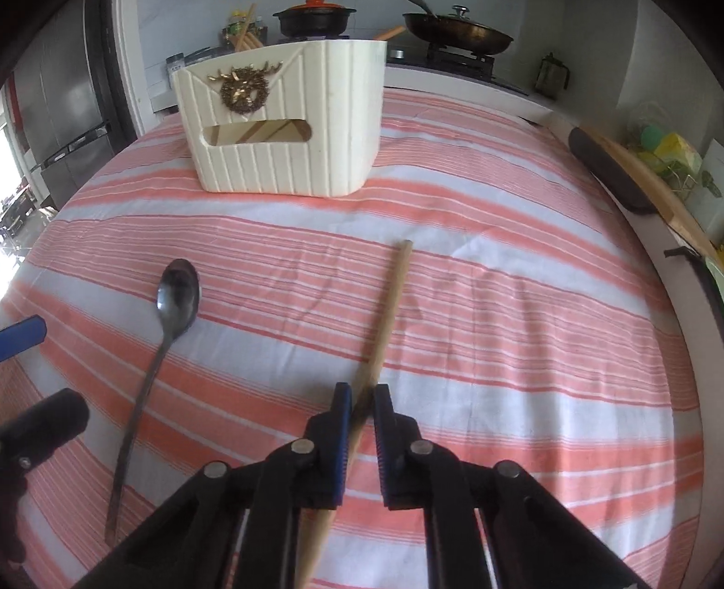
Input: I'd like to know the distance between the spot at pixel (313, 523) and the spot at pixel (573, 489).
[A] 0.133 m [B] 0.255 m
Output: A
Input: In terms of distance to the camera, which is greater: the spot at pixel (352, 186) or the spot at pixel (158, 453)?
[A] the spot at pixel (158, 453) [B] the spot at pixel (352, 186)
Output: B
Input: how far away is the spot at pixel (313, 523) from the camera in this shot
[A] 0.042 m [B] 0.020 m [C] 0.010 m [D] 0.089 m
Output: D
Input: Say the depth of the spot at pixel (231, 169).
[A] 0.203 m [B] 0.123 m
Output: A
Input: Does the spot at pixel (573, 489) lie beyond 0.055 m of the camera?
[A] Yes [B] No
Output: A
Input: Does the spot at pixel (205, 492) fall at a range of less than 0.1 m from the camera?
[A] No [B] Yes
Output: B
